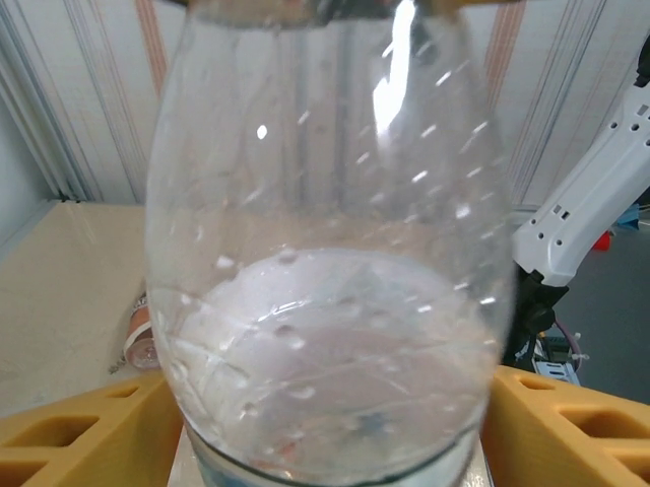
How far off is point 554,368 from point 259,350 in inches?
21.47

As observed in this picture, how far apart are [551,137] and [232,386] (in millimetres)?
740

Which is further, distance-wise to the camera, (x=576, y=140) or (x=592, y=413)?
(x=576, y=140)

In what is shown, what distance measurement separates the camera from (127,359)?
461 mm

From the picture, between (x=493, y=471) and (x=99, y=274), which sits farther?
(x=99, y=274)

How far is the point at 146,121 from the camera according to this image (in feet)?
2.28

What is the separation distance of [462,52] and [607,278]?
0.41 meters

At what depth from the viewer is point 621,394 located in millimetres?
472

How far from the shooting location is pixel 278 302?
6.7 cm

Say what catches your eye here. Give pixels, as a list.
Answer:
- clear round-bottomed bottle (325,254)

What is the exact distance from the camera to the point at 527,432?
0.07 metres

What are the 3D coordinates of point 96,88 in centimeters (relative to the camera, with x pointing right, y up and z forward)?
(-37.8, 25.7, 66.1)

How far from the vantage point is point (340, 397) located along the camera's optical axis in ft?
0.21

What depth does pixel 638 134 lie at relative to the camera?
337 mm

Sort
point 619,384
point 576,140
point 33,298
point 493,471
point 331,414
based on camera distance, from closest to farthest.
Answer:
1. point 331,414
2. point 493,471
3. point 619,384
4. point 33,298
5. point 576,140

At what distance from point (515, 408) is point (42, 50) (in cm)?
80.6

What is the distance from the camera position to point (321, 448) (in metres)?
0.06

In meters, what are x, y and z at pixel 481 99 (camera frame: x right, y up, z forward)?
(0.254, 0.222, 0.621)
